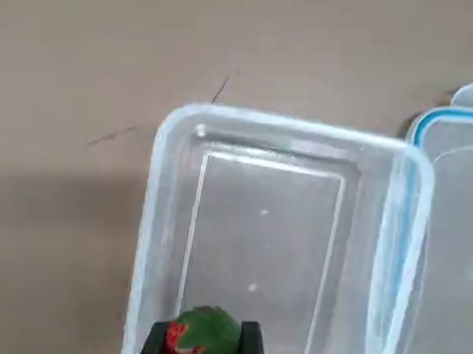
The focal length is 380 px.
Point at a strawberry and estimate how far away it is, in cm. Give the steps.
Pixel: (203, 336)
Opposite edges: (167, 352), (236, 352)
Apparent size = 236 - 167 = 69 px
Physical size ≈ 2.4 cm
Depth = focal length * physical size / apparent size = 380 * 2.4 / 69 = 13.2 cm
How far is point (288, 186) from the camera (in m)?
0.235
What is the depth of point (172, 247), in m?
0.237
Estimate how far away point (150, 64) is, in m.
0.225
